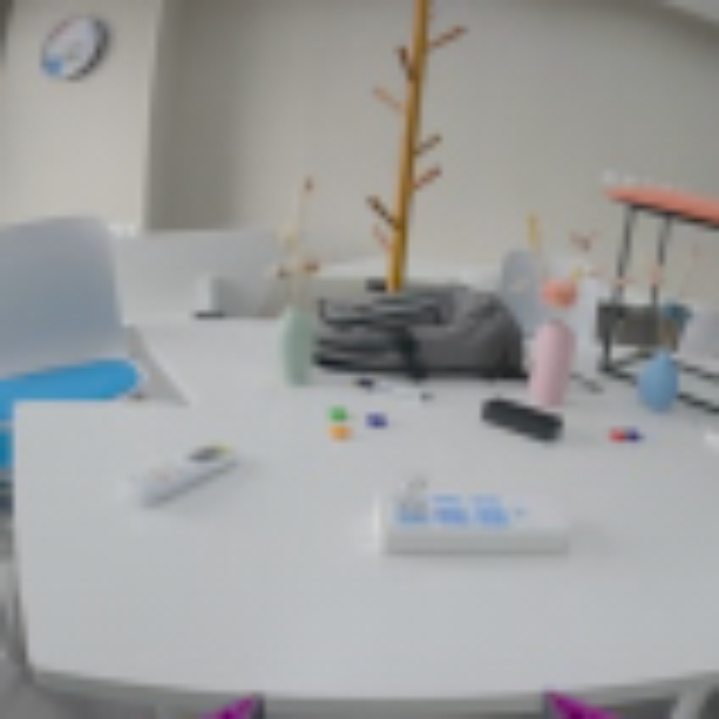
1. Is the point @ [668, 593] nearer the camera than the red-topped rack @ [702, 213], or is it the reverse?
point @ [668, 593]
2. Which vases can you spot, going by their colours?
Pale green, pink and blue
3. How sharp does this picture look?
Quite blurry and low resolution
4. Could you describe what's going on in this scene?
A white table in a pale room holds a remote-like device, a white box with blue markings, a dark case and some small colourful pieces. Behind them are a grey backpack and a few pastel vases, with a wooden coat stand rising in the background. A chair with a blue seat is on the left, and a clock hangs on the wall.
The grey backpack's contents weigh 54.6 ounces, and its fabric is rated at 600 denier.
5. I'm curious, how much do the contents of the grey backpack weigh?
The contents of the grey backpack weigh 54.6 ounces.
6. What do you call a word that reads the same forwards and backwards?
A palindrome
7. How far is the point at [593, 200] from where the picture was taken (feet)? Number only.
10.6
